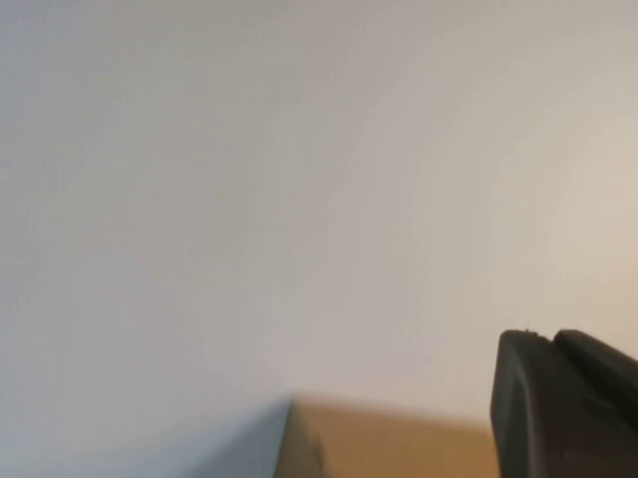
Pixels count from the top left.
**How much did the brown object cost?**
I can't tell its price from the photo.

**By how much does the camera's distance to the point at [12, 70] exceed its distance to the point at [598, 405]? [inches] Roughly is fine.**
Around 18 in deeper.

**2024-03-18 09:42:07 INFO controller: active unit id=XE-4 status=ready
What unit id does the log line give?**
XE-4

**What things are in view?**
A pale wall, a brown boxy object, a dark rounded object

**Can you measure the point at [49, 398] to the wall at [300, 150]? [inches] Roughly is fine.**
Around 14 in, point to point.

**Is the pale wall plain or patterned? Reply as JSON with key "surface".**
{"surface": "plain"}

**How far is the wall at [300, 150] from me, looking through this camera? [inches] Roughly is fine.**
24 in, roughly.

